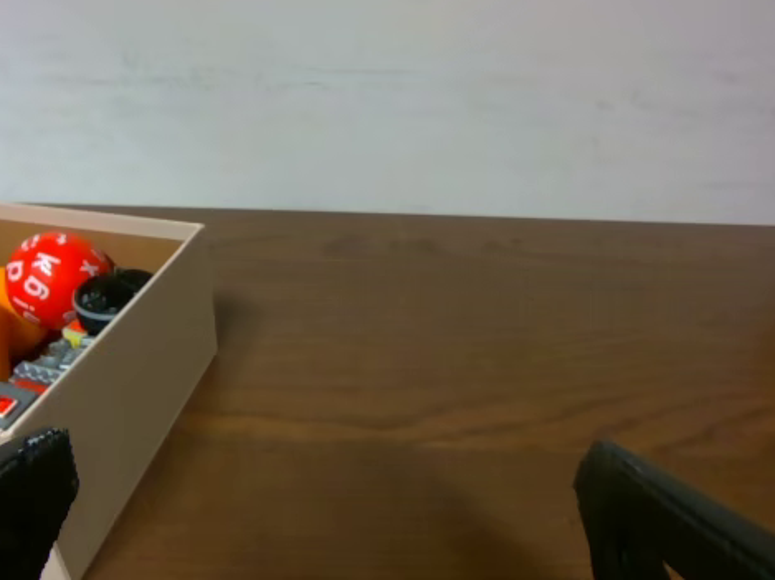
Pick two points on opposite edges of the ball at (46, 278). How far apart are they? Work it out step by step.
Real span ≈ 5.8 cm
Edges: (18, 314), (80, 238)
Apparent span = √((80 - 18)² + (314 - 238)²) = 98 px
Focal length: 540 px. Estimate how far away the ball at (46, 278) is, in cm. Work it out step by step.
Depth = focal length · real span / apparent span = 540 · 5.8 / 98 = 32.0 cm
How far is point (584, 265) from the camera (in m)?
0.521
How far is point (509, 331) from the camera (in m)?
0.425
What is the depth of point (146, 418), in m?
0.291
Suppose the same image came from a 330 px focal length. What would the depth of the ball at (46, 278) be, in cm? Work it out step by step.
Depth = focal length · real span / apparent span = 330 · 5.8 / 98 = 19.5 cm
